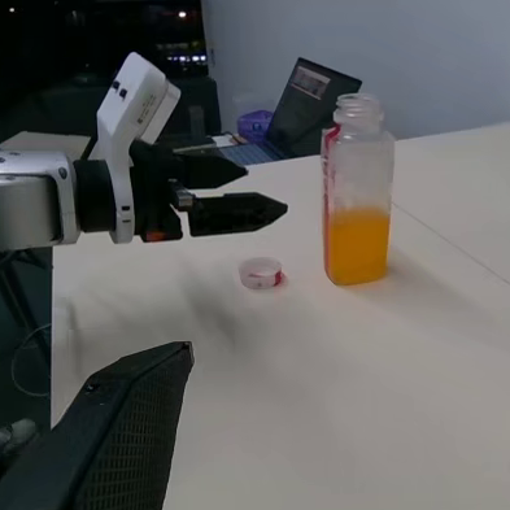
Q: Give me the depth of the bottle @ [357, 149]. Give it in meters.
A: approximately 0.397 meters
Q: The bottle @ [357, 149]: how long (meters)?
A: approximately 0.159 meters
